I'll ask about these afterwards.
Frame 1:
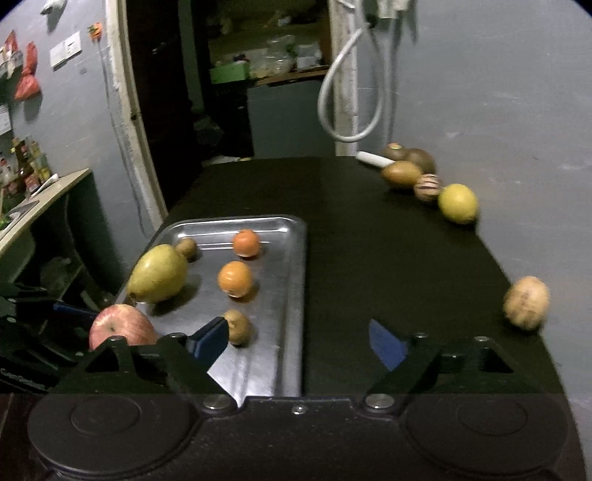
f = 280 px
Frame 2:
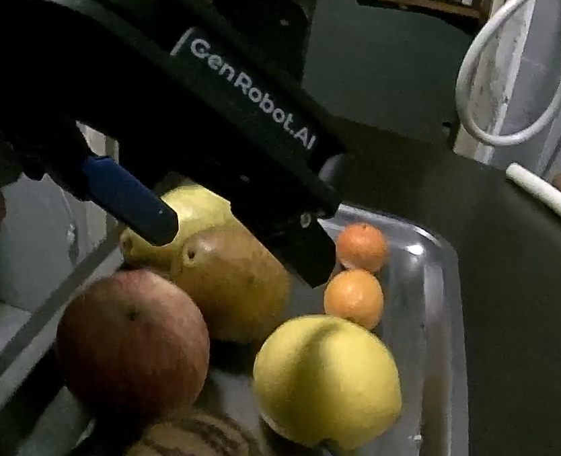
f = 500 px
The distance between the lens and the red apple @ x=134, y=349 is 17 cm.
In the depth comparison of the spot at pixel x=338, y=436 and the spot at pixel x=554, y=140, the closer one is the spot at pixel x=338, y=436.
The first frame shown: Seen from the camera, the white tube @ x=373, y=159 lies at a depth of 52 cm.
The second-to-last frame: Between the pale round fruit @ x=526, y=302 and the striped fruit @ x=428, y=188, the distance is 24 cm.
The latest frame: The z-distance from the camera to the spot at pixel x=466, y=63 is 68 cm.
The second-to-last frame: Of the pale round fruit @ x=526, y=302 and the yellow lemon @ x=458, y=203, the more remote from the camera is the yellow lemon.
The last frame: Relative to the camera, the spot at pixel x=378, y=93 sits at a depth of 124 cm.
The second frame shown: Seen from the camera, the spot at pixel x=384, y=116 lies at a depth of 126 cm.
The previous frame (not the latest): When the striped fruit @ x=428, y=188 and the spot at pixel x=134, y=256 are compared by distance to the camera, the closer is the striped fruit @ x=428, y=188.
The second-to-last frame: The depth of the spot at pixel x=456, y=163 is 39 cm.
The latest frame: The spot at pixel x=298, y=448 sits 21 cm from the camera.
